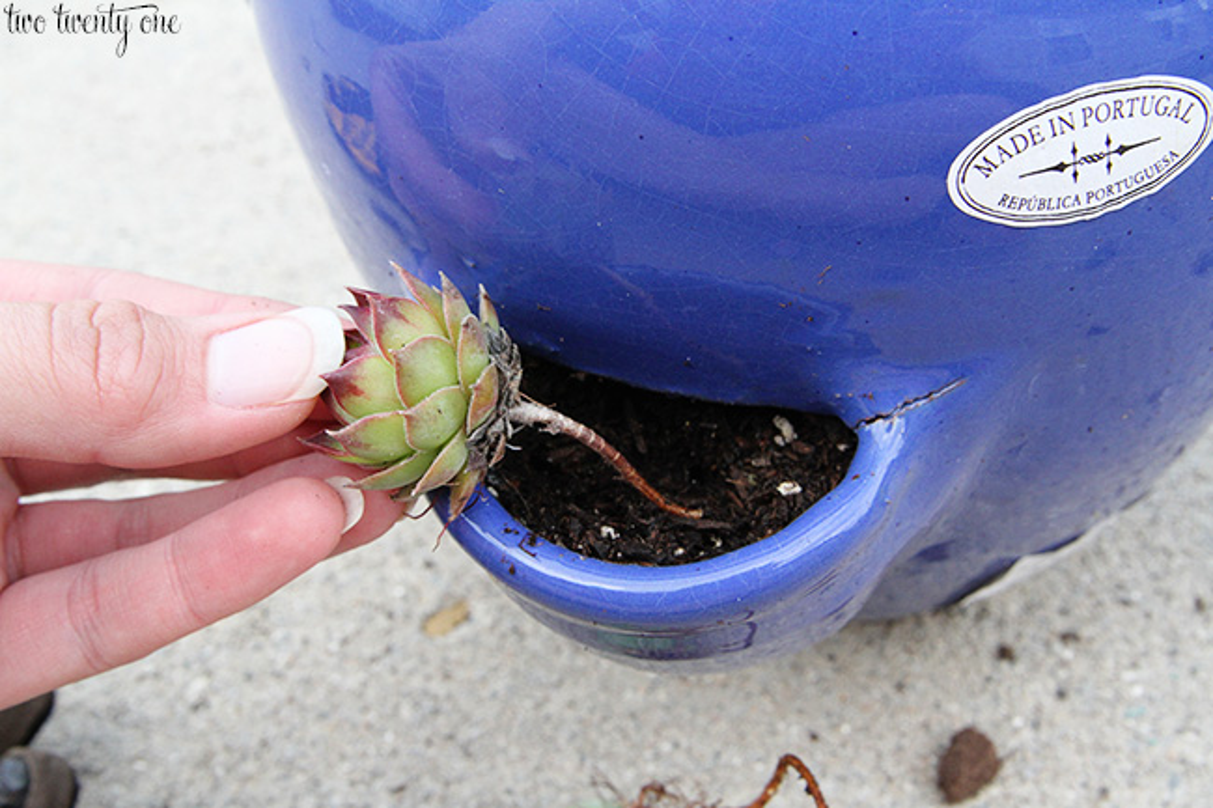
Prompt: Determine the physical width of the succulent rosette. Round it.
Response: 3 cm

Prompt: From the camera, how far is the succulent rosette? Round it.
Response: 22 cm

